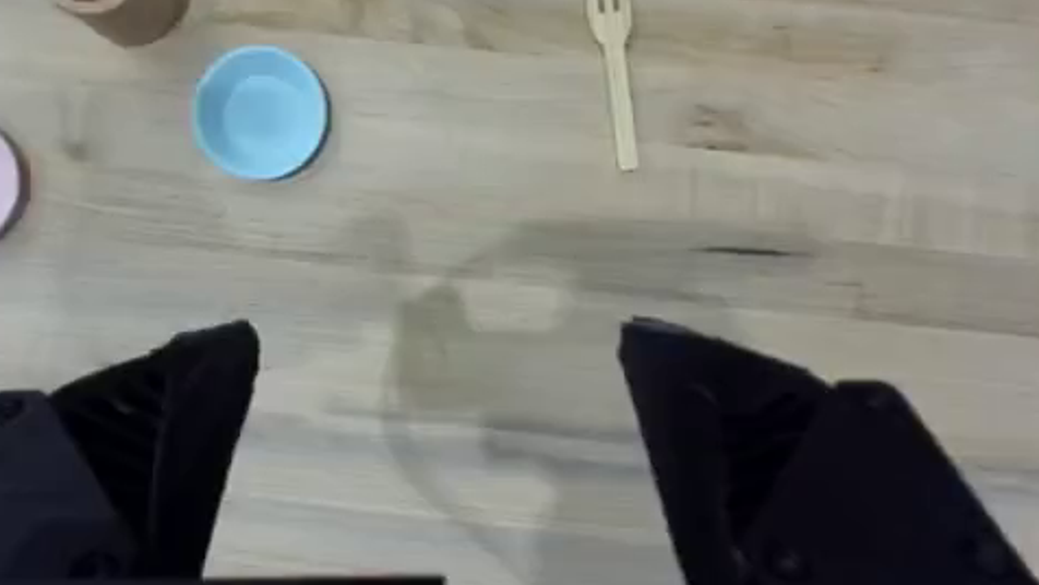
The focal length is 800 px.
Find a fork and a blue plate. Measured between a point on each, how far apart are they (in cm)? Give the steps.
Fork: pixel (610, 1), depth ≈ 47.5 cm
Blue plate: pixel (260, 92), depth ≈ 47.6 cm
Offset across the image ≈ 21.5 cm
Depth offset = 47.6 - 47.5 = 0.1 cm
Straight-line distance = √(offset across the image² + depth offset²) = √(21.5² + 0.1²) = 21.5 cm
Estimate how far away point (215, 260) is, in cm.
48.6
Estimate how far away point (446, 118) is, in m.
0.48
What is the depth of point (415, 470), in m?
0.49
